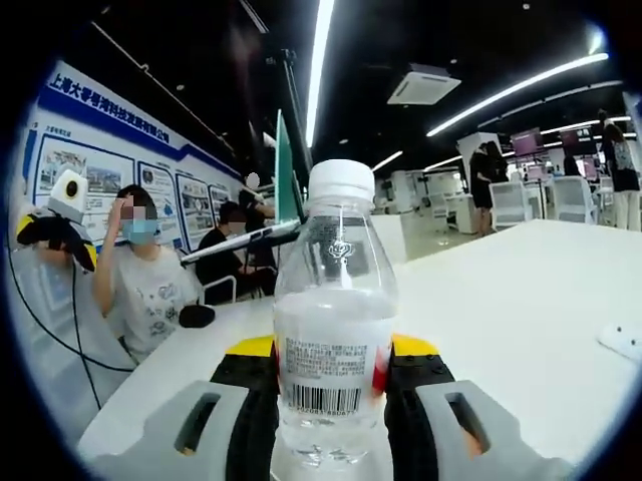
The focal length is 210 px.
> farther from camera: the surface at (304,104) or the open laptop at pixel (284,174)?
The surface at (304,104).
> What's the depth to the surface at (407,360)?
0.08 m.
> Which one is more distant from the lens: the surface at (341,101) or the surface at (402,74)?
The surface at (341,101).
> Q: distance between the surface at (304,104) and the open laptop at pixel (284,174)?
2.99 m.
> Depth estimate for the surface at (429,132), please.
4.16 m.
